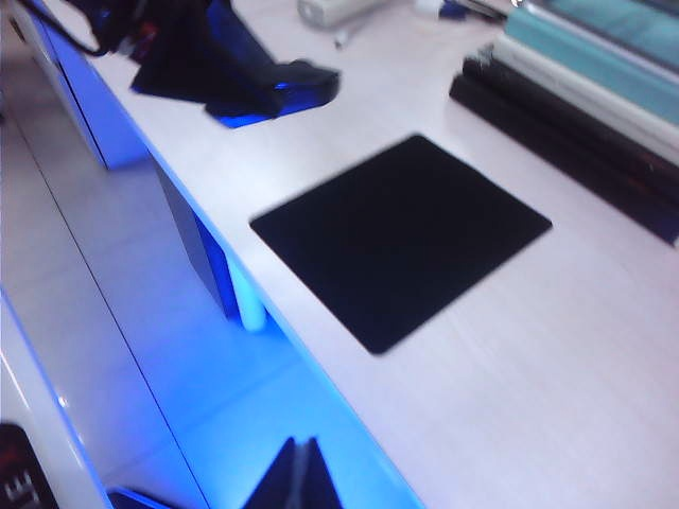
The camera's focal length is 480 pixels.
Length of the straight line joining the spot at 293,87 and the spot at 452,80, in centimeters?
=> 35.5 cm
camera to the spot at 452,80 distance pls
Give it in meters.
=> 0.603 m from the camera.
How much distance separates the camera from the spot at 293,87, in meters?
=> Maybe 0.310 m.
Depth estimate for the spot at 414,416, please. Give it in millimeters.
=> I'd estimate 331 mm.
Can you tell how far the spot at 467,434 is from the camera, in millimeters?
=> The depth is 324 mm.
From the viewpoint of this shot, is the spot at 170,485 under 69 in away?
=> yes
